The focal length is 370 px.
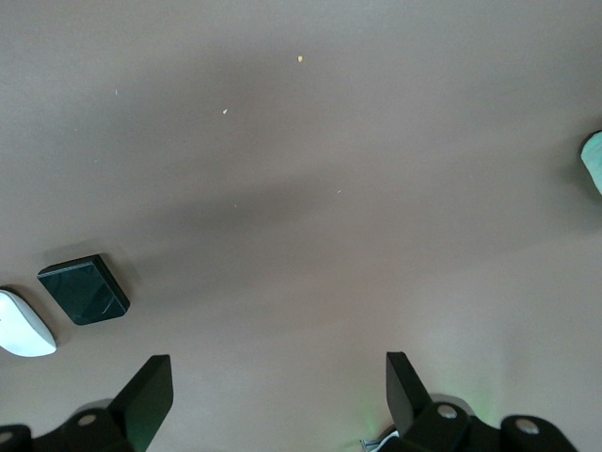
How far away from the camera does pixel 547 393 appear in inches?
21.97

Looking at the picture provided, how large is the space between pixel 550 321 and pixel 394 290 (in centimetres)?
22.4

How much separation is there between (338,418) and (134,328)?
0.344 meters

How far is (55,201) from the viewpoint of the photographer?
0.382 metres

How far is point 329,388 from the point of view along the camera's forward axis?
0.541m

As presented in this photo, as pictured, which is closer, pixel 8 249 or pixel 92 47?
pixel 92 47

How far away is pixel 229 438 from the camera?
0.603 metres

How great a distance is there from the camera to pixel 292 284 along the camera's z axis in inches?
17.40

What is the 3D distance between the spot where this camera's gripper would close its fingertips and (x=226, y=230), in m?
0.256

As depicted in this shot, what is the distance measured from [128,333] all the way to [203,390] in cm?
14.4

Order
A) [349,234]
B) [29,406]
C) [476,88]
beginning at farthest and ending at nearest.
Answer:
[29,406] → [349,234] → [476,88]

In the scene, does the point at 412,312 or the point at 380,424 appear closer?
the point at 412,312

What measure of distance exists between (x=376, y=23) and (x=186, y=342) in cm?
43.4

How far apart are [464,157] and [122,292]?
417mm

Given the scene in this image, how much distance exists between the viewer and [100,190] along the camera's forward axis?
0.376m

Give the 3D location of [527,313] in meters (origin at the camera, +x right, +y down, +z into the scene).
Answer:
(0.293, 0.112, 0.472)

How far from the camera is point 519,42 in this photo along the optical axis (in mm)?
312

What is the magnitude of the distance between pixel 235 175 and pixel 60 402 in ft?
1.557

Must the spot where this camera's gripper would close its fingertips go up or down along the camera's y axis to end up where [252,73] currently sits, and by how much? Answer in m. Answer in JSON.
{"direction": "up", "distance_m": 0.196}

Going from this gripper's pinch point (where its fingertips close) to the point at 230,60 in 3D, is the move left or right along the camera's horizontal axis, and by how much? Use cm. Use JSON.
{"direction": "left", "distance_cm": 5.2}

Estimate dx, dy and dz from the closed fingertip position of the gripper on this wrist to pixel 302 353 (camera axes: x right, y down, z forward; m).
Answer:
(0.010, 0.114, 0.339)

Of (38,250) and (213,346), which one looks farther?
(213,346)

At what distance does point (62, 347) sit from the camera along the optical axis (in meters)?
0.491

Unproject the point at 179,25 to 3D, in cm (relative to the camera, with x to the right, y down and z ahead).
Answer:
(-10.4, -16.8, 30.2)

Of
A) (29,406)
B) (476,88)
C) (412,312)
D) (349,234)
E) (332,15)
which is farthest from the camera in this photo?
(29,406)

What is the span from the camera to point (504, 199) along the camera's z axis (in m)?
0.387

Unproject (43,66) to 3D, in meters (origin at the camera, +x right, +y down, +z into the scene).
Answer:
(-0.228, -0.141, 0.316)
